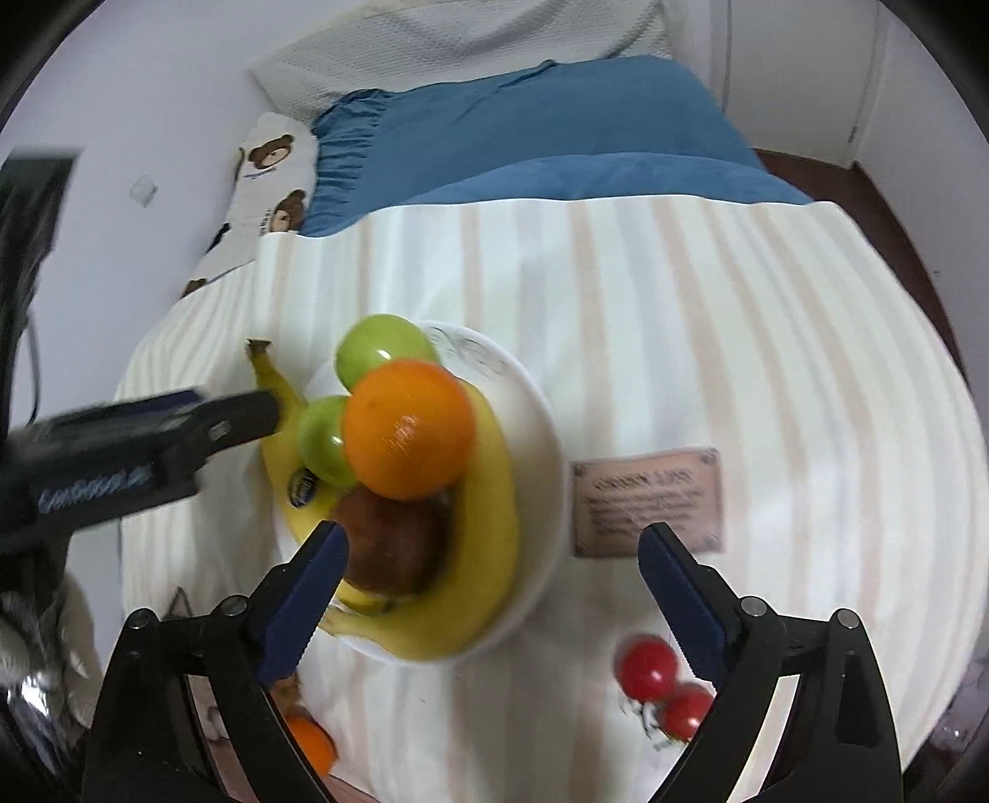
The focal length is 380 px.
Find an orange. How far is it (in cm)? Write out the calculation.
Location: (407, 416)
Edge pixels: (408, 359), (408, 500)
Span in the image = 500 - 359 = 141 px
Physical span ~ 6.1 cm
Depth = focal length * physical span / span in the image = 380 * 6.1 / 141 = 16.4 cm
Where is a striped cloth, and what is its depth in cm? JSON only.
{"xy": [757, 333], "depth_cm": 16.7}
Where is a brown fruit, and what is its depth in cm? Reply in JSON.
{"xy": [396, 539], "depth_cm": 16.5}
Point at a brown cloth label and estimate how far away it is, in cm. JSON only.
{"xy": [623, 495], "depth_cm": 16.8}
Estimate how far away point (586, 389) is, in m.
0.19
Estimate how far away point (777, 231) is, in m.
0.19
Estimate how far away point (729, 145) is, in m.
0.57
